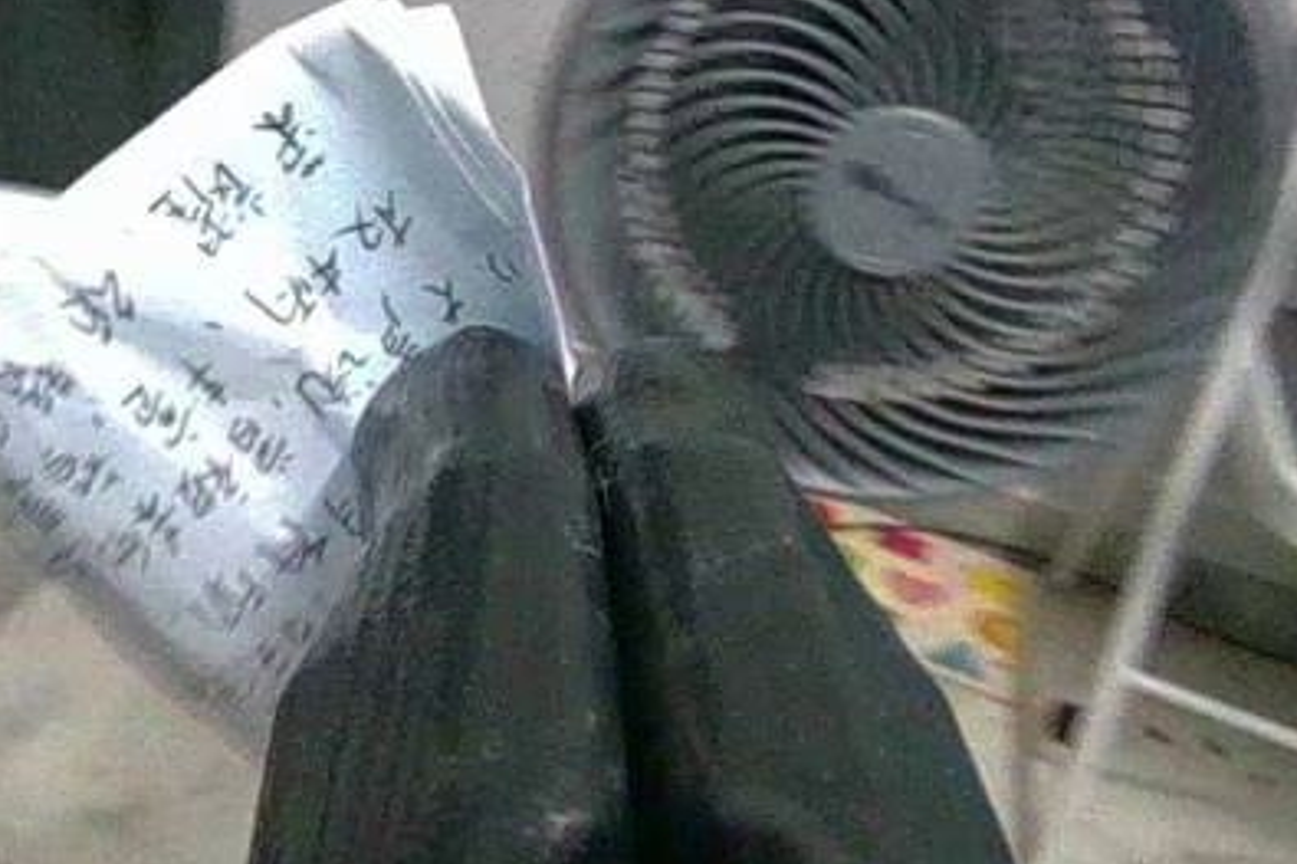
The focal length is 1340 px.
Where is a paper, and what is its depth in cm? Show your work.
Pixel: (142, 356)
Edge pixels: (4, 516), (457, 31)
Size in the image = sqrt((457 - 4)^2 + (516 - 31)^2) = 664 px
True size: about 5.2 cm
Depth = focal length * true size / size in the image = 1340 * 5.2 / 664 = 10.5 cm
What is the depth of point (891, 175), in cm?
47.1
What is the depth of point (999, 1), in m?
0.456
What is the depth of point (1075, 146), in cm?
46.5
